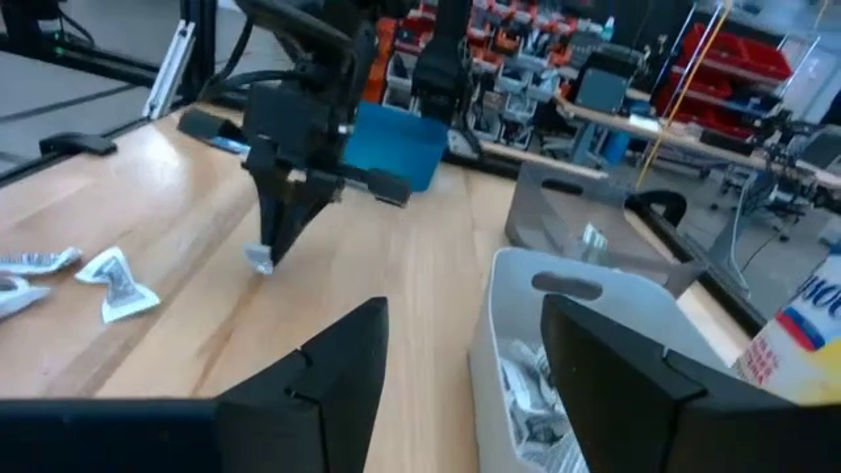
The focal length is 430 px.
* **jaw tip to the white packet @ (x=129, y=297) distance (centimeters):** 27
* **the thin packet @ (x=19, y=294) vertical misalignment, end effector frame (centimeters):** down: 7
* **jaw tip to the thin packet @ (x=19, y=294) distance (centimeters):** 29
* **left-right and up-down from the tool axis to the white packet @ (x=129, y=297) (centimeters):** left: 21, down: 8
